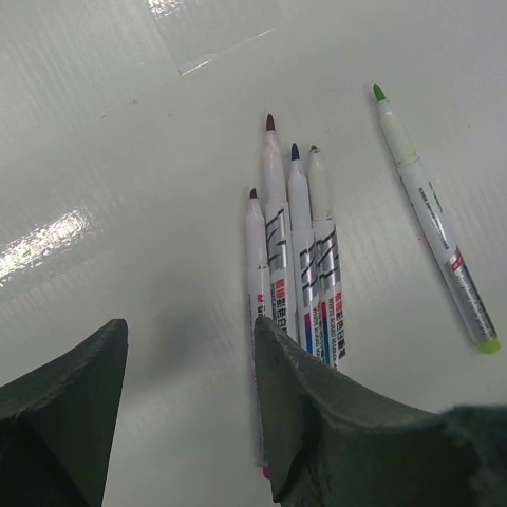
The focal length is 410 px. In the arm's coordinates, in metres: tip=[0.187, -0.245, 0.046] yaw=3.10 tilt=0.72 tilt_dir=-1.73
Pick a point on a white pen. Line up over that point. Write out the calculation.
White pen: at (419, 189)
Where the gripper would land: (185, 306)
Gap right in the picture: about 0.101 m
Gap up in the picture: about 0.050 m
Picture right, in the arm's axes = (cos(yaw), sin(yaw)) = (cos(3.10), sin(3.10)) = (-0.999, 0.042)
Picture up, in the arm's axes = (-sin(yaw), cos(yaw)) = (-0.042, -0.999)
Move = gap right * picture right + gap up * picture up = 0.101 * (-0.999, 0.042) + 0.050 * (-0.042, -0.999) = (-0.103, -0.046) m
New position = tip + move = (0.187, -0.245) + (-0.103, -0.046) = (0.084, -0.291) m
Distance to move = sqrt((-0.103)^2 + (-0.046)^2) = 0.113 m
Already lined up (within 0.02 m)? 0.113 >= 0.02, so no
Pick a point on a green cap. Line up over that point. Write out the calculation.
Green cap: at (489, 348)
Where the gripper would land: (185, 306)
Gap right in the picture: about 0.143 m
Gap up in the picture: about -0.022 m
Picture right, in the arm's axes = (cos(yaw), sin(yaw)) = (cos(3.10), sin(3.10)) = (-0.999, 0.042)
Picture up, in the arm's axes = (-sin(yaw), cos(yaw)) = (-0.042, -0.999)
Move = gap right * picture right + gap up * picture up = 0.143 * (-0.999, 0.042) + (-0.022) * (-0.042, -0.999) = (-0.142, 0.028) m
New position = tip + move = (0.187, -0.245) + (-0.142, 0.028) = (0.045, -0.217) m
Distance to move = sqrt((-0.142)^2 + 0.028^2) = 0.145 m
Already lined up (within 0.02 m)? 0.145 >= 0.02, so no
